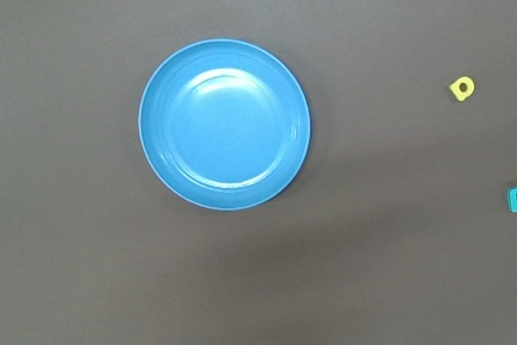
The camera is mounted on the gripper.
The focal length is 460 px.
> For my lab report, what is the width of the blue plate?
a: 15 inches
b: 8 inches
b
